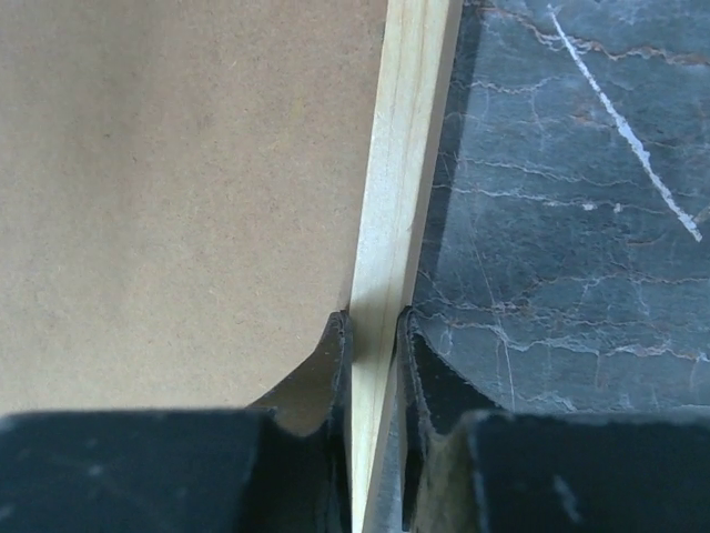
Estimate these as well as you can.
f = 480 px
- how far away is pixel x=510, y=398 from the camera in this shot
[cm]
- 14.8 cm
- Report the depth value at the board @ x=138, y=200. [cm]
- 17.3 cm
- Has pixel x=63, y=383 got more than 9.6 cm of space between it and the camera? Reply YES or NO.
- YES
- Please report the distance between the lens and the strip @ x=405, y=167. [cm]
- 13.2 cm
- Does the camera see pixel x=498, y=249 at a greater distance than pixel x=186, y=219? Reply YES or NO.
- NO
- Which one's nearer, pixel x=351, y=50 or pixel x=57, y=36?
- Pixel x=351, y=50
